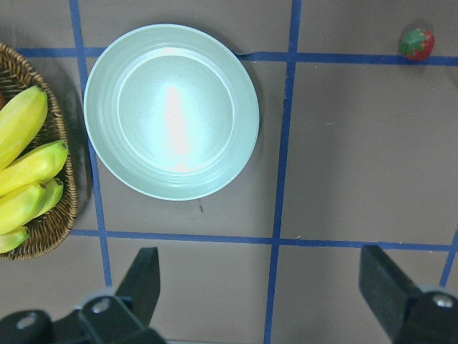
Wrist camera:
Q1. Which sideways move, left or right, gets the gripper away from the strawberry near (417, 42)?
A1. left

Q2. which direction does the pale mint-green plate near (172, 109) need to be dragged to reach the strawberry near (417, 42), right or left?
A2. right

Q3. If the camera-carrying gripper advances 47 centimeters, do the fingertips travel past the point even with the strawberry near (417, 42)? (Y/N)
A3. Y

Q4. Given the pale mint-green plate near (172, 109), is the strawberry near (417, 42) down or up from it in the picture?
A4. up

